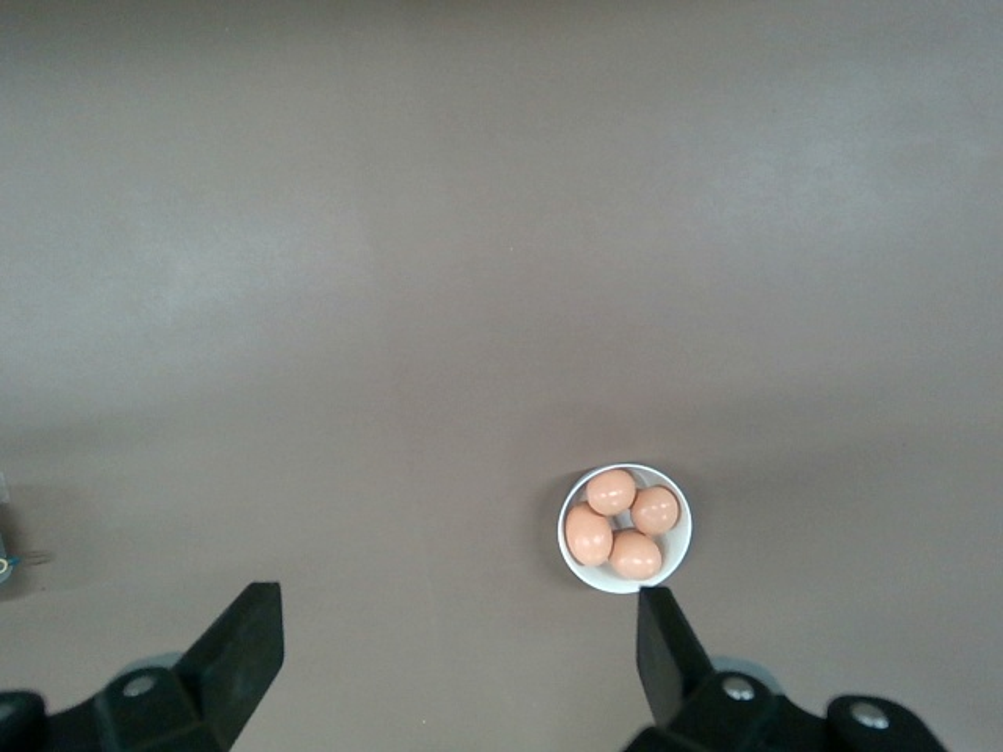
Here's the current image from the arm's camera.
Input: What's the camera's distance to the bowl at [674, 541], in millimeters? Answer in a sentence.
Output: In camera coordinates, the bowl at [674, 541] has a depth of 548 mm.
Input: Would a 20 mm slot accommodate the orange-brown egg at [655, 505] widthwise? Return a boolean.
Output: false
